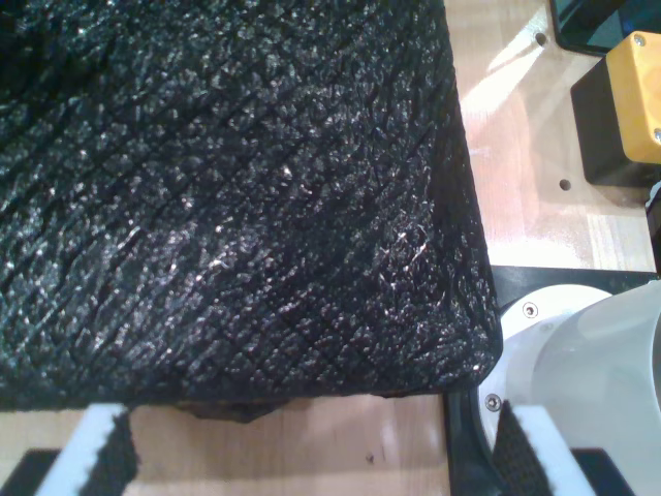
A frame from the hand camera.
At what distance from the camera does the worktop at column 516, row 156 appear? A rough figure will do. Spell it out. Thirty-eight centimetres.
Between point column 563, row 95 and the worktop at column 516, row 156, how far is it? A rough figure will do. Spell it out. Six centimetres.
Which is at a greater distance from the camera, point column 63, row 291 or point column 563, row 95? Point column 563, row 95.
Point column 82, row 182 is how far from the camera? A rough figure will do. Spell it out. Twenty-one centimetres.
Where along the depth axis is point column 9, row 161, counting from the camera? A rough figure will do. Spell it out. Twenty-one centimetres.
